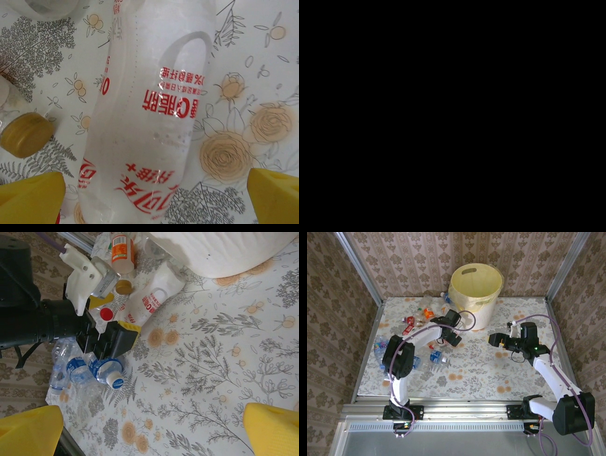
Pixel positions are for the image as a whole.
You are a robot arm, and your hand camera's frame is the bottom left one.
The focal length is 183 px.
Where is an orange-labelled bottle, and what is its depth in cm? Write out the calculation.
Position in the image: (122, 248)
Edges: (111, 253), (134, 252)
Span in pixels = √((134 − 111)² + (253 − 252)²) = 23 px
Physical span ≈ 5.9 cm
Distance from the camera = focal length × physical span ÷ span in pixels = 183 × 5.9 ÷ 23 = 46.9 cm
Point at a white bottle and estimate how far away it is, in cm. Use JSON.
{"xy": [150, 299], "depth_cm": 34.4}
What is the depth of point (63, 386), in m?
0.58
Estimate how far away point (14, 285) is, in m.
0.19
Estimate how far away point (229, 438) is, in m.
0.23
